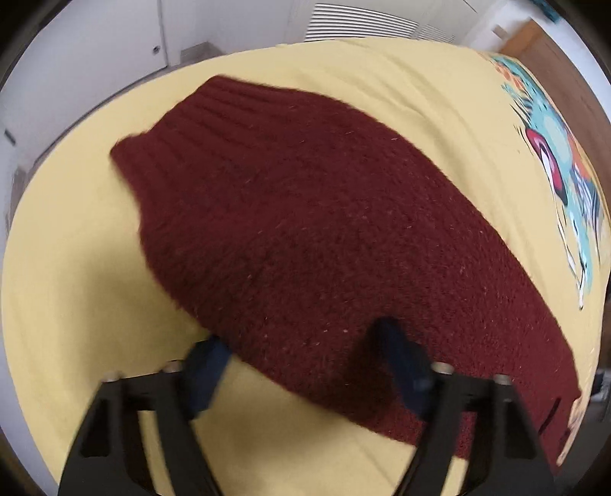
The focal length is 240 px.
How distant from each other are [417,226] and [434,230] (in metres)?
0.015

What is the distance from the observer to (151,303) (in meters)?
0.116

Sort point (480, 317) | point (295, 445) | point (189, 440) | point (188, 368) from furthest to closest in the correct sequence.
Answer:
point (480, 317) > point (295, 445) > point (188, 368) > point (189, 440)

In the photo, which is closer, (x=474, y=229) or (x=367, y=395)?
(x=367, y=395)

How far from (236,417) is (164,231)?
0.395ft

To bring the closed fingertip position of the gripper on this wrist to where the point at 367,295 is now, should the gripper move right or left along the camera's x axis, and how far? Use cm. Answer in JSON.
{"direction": "right", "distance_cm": 3.6}

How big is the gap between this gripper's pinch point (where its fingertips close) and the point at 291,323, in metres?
0.010

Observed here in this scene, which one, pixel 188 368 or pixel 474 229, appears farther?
pixel 474 229

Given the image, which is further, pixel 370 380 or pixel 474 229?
pixel 474 229

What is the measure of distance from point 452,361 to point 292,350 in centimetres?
11.2

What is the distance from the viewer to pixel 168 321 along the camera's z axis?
0.116 m

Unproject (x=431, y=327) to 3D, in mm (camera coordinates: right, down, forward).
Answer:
(81, 46, 133)

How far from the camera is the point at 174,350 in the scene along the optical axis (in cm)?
11.3

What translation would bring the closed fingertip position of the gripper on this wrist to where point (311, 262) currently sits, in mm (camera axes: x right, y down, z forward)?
(3, -32, 1)

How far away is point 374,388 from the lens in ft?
0.406

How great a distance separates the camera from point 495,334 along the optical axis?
13.8 centimetres

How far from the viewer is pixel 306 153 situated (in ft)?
0.486

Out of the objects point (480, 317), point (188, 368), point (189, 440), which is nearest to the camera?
point (189, 440)

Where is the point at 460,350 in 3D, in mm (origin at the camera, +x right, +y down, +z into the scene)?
(109, 66, 131)

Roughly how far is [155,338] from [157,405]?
0.245 feet

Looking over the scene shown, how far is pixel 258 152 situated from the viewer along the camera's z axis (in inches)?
5.69

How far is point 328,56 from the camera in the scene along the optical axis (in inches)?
7.58

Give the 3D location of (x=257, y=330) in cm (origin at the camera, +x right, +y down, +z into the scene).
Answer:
(-2.7, 4.0, 12.3)

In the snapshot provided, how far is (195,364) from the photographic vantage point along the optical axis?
0.081m

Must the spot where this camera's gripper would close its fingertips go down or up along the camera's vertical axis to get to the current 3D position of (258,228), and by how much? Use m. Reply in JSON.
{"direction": "up", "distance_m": 0.051}

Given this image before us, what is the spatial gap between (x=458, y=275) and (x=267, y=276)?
0.132 meters

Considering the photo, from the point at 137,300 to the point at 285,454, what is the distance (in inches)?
5.26
